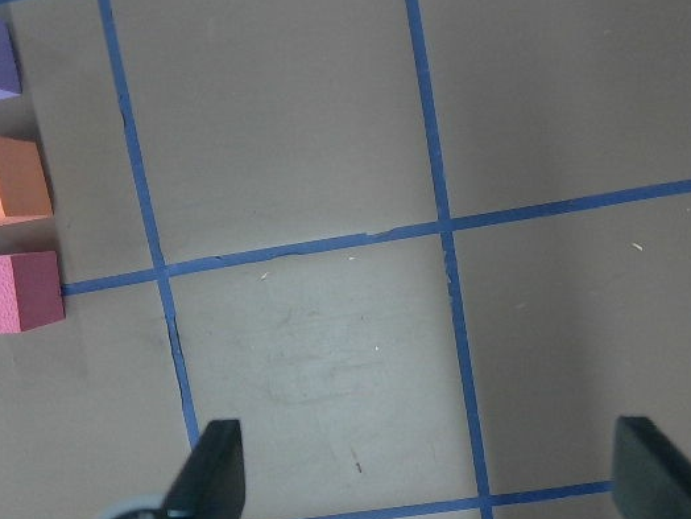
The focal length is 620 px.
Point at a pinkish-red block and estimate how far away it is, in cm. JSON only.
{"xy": [0, 295], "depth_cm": 46.1}
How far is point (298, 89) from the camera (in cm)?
48.7
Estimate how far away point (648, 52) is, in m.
0.47
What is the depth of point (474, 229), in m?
0.49
